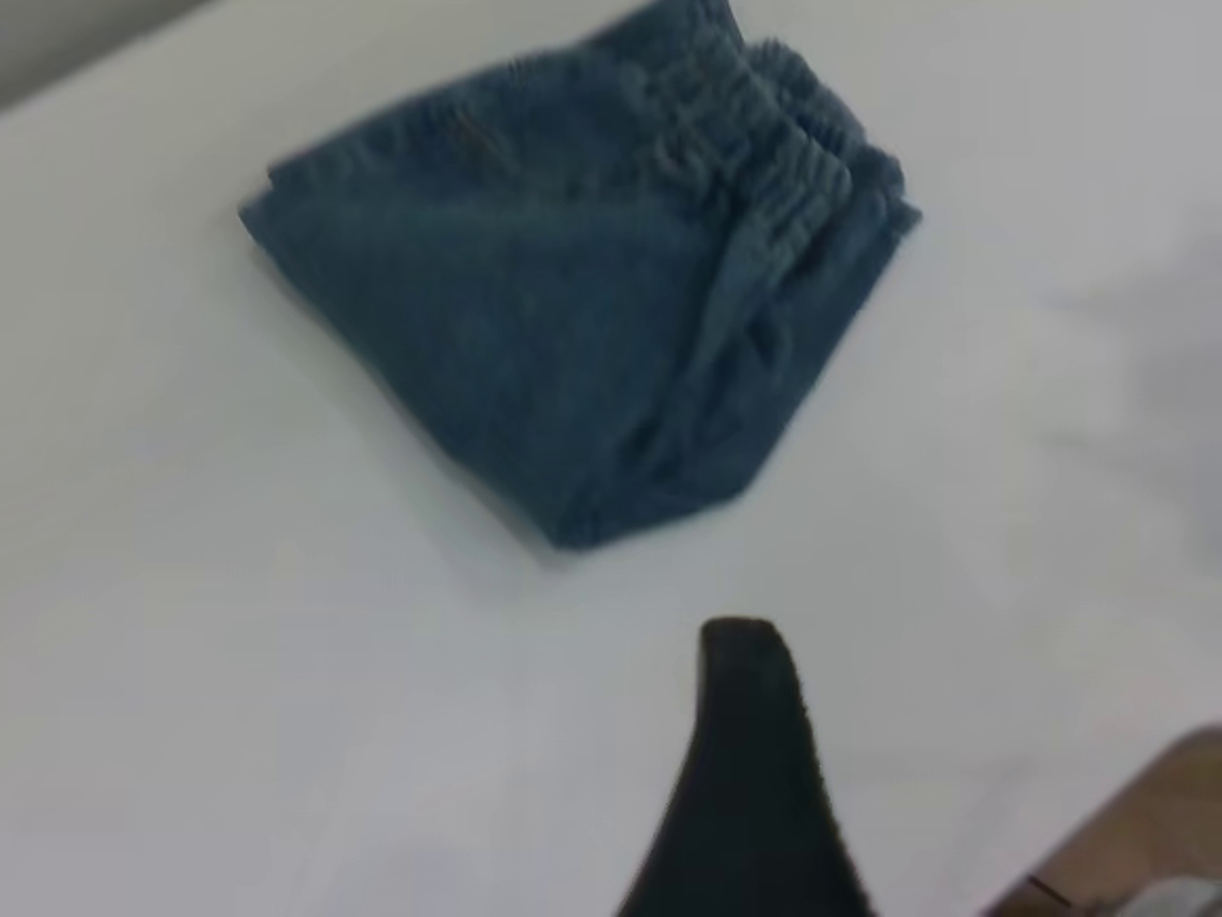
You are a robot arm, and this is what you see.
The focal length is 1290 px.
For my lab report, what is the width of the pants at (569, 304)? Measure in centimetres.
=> For the pants at (569, 304), the width is 25.6 centimetres.
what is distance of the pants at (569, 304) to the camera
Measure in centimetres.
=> The pants at (569, 304) appears at a camera distance of 56.9 centimetres.
